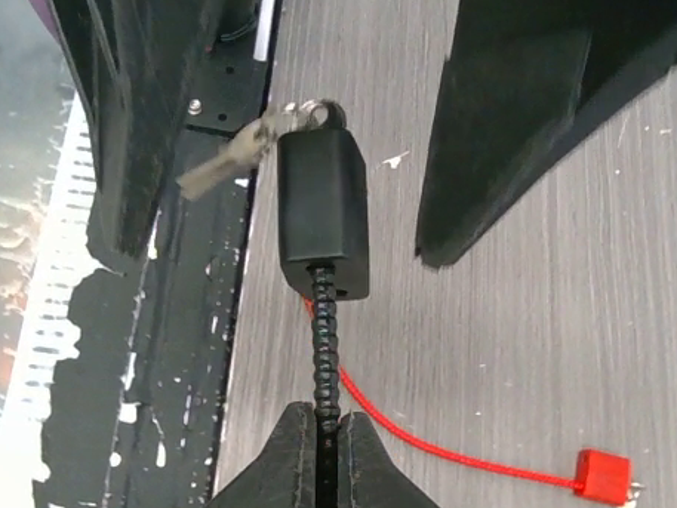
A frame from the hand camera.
Estimate how far the black padlock sits to the left or right of the gripper tips. In mm, please. Answer in JSON. Count left as positive. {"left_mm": 2}
Say the depth of the black padlock. In mm, please. Answer in JSON. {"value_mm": 137}
